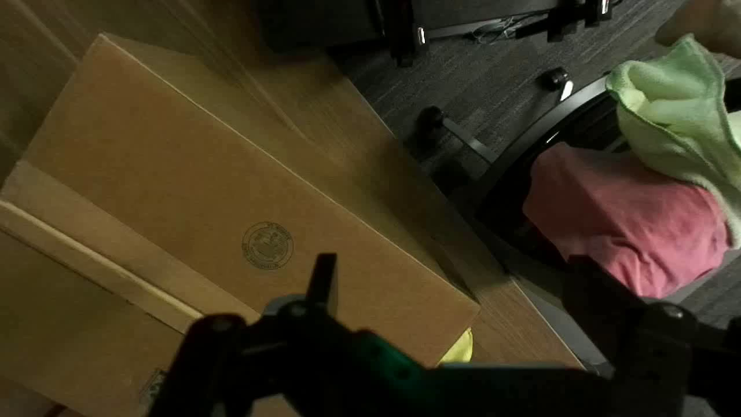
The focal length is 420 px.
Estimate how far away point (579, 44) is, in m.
1.40
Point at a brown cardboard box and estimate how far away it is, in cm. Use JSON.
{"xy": [171, 172], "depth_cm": 40.2}
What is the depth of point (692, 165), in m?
0.36
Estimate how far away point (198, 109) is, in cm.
38.9
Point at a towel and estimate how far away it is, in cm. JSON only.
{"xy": [680, 129], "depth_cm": 37.4}
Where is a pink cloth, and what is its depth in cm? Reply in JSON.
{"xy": [631, 218], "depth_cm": 37.6}
